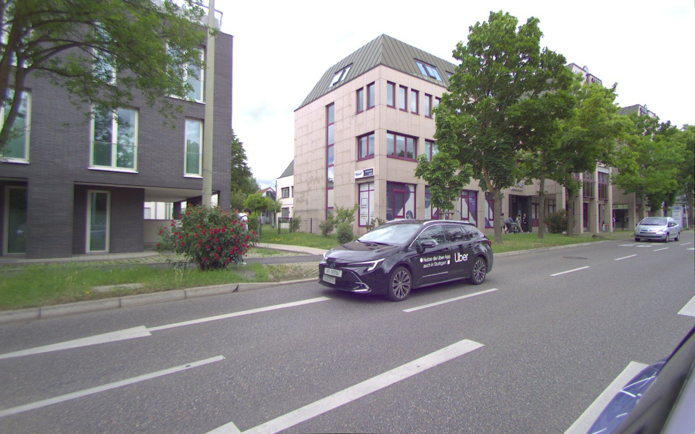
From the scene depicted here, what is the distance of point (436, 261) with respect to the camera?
7.07m

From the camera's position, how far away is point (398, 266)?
631 centimetres

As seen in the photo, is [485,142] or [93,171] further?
[485,142]

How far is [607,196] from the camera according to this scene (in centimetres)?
3730

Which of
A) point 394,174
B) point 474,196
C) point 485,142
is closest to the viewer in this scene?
point 485,142

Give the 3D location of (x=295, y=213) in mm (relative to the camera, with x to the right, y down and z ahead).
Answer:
(-3877, 28, 29594)

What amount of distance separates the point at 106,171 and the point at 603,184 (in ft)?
140

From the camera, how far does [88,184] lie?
51.0 ft

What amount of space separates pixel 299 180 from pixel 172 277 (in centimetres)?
2554

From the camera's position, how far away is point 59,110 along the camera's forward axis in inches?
548

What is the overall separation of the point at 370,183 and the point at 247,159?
3937cm

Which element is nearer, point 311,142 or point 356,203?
point 356,203

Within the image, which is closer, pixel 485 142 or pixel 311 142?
pixel 485 142

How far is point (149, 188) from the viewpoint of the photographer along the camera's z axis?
1730cm

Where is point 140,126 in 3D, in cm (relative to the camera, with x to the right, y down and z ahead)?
(-871, -360, 1549)

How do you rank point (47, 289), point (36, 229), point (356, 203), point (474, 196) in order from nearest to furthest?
point (47, 289)
point (36, 229)
point (356, 203)
point (474, 196)

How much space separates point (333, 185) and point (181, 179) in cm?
1328

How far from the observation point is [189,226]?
26.5 feet

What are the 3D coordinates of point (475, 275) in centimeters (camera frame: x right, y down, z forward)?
(300, 135, 811)

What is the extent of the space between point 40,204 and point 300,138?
21352 mm

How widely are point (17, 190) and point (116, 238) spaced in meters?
5.83

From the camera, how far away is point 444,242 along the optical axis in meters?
7.62

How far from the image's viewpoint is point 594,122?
21.7 meters
